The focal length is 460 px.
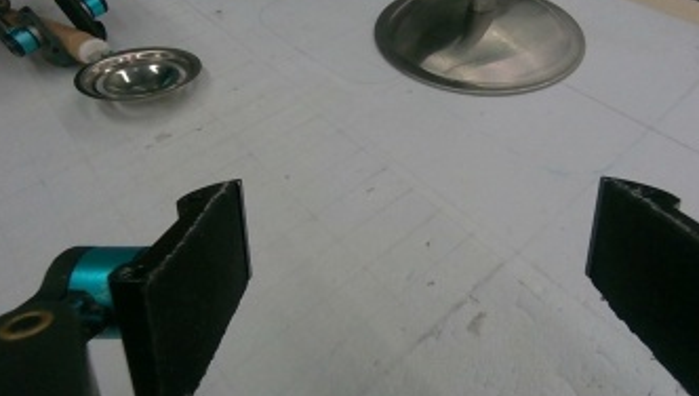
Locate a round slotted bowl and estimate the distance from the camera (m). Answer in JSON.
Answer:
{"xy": [137, 72], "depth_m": 0.297}

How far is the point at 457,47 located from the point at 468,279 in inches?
6.78

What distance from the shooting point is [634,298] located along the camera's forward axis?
0.085 meters

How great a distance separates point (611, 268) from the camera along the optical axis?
0.303 ft

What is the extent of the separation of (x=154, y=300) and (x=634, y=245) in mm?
84

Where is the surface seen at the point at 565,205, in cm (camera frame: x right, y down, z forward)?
(10.4, 0.4, 21.6)

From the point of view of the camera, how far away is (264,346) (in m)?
0.182

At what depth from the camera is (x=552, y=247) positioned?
0.202m

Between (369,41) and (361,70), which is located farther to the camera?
(369,41)

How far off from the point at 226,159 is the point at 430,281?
12.9 cm

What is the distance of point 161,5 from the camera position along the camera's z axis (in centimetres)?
37.5

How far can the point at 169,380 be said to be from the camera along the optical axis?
6.9 cm

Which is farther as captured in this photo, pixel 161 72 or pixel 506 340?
pixel 161 72

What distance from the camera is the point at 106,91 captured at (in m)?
0.283

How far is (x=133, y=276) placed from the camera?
0.065 meters

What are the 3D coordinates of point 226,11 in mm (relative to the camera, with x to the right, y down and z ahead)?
(-97, -147, 361)

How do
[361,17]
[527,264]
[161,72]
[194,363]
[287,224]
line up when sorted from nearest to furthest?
1. [194,363]
2. [527,264]
3. [287,224]
4. [161,72]
5. [361,17]

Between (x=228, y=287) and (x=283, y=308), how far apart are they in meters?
0.105
